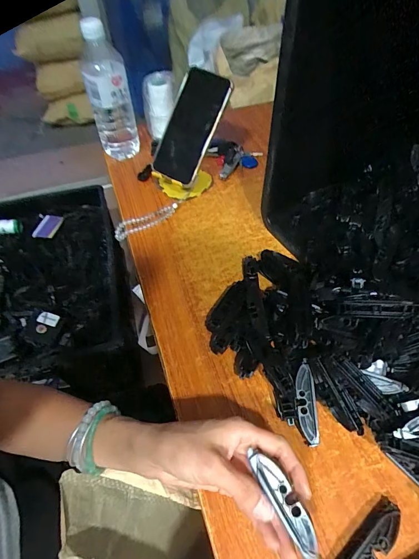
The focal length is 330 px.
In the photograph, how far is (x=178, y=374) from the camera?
370 millimetres

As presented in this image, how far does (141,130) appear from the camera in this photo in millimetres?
678

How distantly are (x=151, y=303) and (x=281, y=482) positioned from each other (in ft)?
0.840

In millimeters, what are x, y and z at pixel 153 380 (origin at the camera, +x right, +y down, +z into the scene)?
(-121, 220, 709)

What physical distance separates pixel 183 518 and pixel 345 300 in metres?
0.360

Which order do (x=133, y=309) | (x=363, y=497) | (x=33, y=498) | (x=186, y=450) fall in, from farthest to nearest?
1. (x=133, y=309)
2. (x=33, y=498)
3. (x=363, y=497)
4. (x=186, y=450)

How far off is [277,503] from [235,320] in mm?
189

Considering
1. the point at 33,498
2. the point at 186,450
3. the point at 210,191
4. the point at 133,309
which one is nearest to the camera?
the point at 186,450

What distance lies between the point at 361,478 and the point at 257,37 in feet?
3.585

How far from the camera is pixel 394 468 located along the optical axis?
309 millimetres

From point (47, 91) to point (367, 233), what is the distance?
2.181 m

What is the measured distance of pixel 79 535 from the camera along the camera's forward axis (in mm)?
338

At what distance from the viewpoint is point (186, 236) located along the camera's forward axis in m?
0.503

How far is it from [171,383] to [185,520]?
0.717 feet

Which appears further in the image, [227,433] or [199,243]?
[199,243]

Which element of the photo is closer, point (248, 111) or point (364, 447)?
point (364, 447)

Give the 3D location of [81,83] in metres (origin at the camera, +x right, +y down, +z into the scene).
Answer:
(-0.669, -1.024, 1.707)

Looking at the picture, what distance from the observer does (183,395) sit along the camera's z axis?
1.173 feet

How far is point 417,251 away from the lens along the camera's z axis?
0.401 meters

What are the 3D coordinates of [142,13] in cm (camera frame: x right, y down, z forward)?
(-24.5, -97.4, 119.7)

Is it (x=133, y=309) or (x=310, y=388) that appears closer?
(x=310, y=388)

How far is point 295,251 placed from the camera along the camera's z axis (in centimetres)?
46.7

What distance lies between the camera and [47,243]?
1.004m
